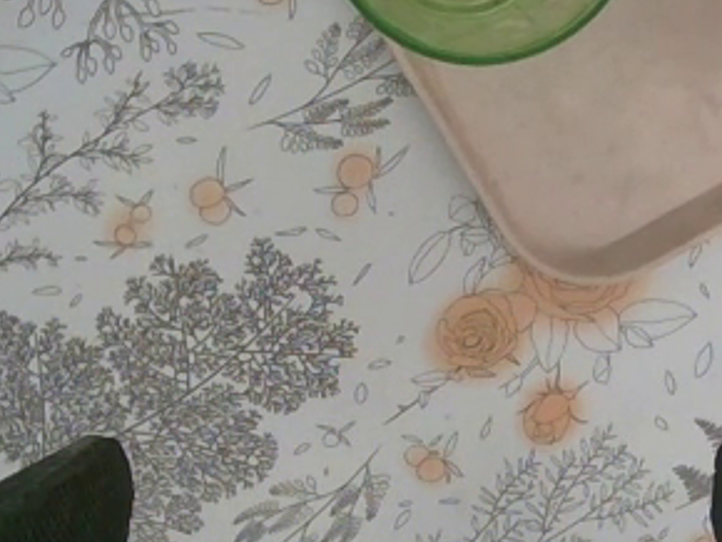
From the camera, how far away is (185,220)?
0.320m

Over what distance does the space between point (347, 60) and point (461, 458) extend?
0.140m

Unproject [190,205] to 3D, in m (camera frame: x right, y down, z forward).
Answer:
(-0.054, -0.021, 0.319)

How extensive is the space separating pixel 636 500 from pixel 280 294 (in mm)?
146

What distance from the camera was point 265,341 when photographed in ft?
1.082

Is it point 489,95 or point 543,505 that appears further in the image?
point 543,505

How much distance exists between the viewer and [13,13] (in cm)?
30.6

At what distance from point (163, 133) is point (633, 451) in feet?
0.629

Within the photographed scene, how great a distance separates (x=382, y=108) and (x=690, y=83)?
3.77 inches

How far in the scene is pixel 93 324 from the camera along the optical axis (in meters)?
0.330

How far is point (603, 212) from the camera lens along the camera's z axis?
31.3cm

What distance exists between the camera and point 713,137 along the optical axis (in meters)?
0.306

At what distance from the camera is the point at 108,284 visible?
0.326 meters

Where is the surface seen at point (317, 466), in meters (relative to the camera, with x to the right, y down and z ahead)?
(-0.015, 0.069, 0.341)

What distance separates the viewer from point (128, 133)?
1.030 feet

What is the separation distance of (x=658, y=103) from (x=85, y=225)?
186mm

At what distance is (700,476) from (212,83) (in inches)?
8.41

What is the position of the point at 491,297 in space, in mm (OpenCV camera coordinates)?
(44, 9, 323)

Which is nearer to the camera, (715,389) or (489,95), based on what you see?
(489,95)

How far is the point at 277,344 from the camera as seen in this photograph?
0.330 m

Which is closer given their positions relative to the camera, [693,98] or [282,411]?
[693,98]
